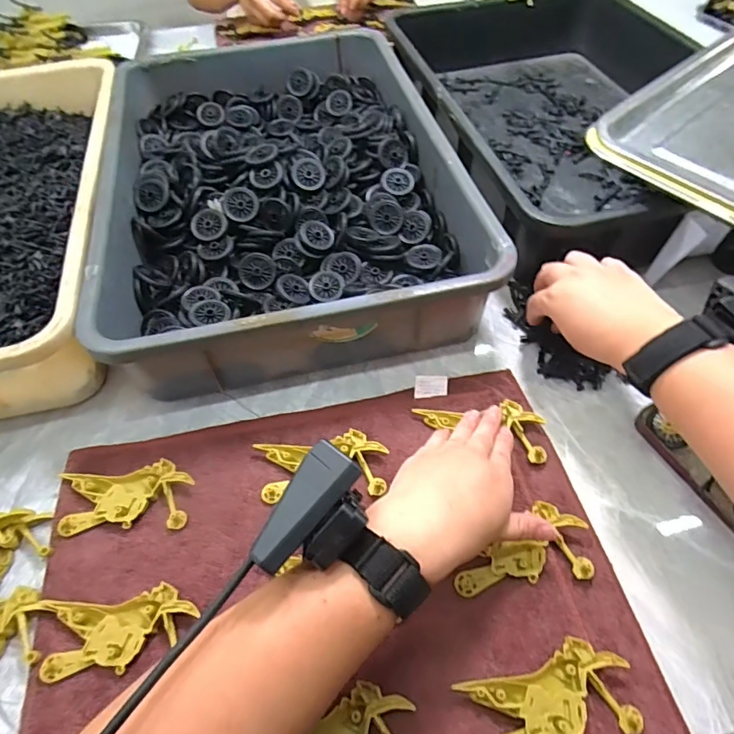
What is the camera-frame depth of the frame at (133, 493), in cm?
38.3
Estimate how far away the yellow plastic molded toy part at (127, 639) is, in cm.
33.0
